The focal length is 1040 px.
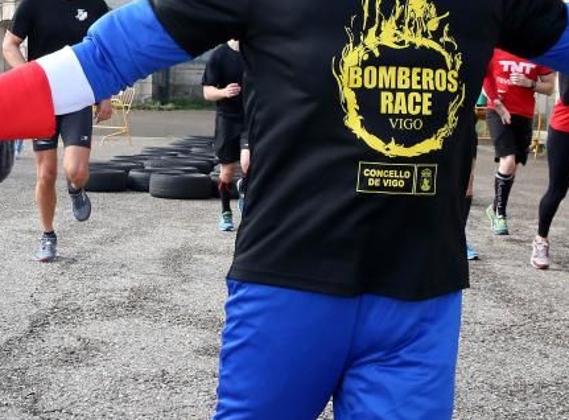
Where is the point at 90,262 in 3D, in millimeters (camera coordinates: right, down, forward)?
(-1537, 412, 8171)

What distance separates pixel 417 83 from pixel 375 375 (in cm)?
66

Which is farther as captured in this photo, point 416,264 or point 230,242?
point 230,242

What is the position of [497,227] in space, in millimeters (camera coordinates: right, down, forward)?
(2101, 175, 10442)

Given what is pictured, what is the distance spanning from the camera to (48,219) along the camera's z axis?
808 centimetres

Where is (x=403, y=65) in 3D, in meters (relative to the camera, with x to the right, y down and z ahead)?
(0.27, -0.33, 2.37)

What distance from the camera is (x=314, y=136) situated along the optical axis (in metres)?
2.35

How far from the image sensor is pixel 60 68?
2351 mm

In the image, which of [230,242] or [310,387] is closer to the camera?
[310,387]

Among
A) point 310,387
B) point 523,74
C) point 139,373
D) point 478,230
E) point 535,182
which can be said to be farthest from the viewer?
point 535,182

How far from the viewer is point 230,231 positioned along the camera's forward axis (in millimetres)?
10271

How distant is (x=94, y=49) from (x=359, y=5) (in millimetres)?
620

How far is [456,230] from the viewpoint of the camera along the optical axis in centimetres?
246

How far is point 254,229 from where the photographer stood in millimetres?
2393

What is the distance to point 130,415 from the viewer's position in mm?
4437

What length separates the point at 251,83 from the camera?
2.46 metres

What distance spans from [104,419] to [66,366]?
85cm

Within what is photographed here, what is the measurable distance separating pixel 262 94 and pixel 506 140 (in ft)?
24.2

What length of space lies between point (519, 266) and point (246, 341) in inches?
262

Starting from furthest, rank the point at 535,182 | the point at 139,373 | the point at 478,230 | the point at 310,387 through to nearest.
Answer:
the point at 535,182 > the point at 478,230 > the point at 139,373 > the point at 310,387

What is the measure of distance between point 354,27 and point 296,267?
56 cm

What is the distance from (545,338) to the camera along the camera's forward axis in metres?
6.18

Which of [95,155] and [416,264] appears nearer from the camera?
[416,264]
